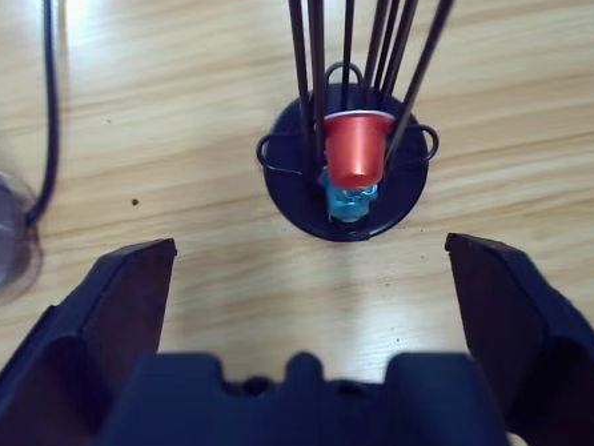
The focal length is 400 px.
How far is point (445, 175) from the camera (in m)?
0.270
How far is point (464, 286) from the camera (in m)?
0.114
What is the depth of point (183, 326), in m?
0.263
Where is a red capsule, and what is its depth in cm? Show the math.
Pixel: (354, 135)
Endpoints: (359, 111), (359, 189)
Size in pixels = 189 - 111 = 78 px
Actual size ~ 3.3 cm
Depth = focal length * actual size / size in pixels = 400 * 3.3 / 78 = 16.9 cm
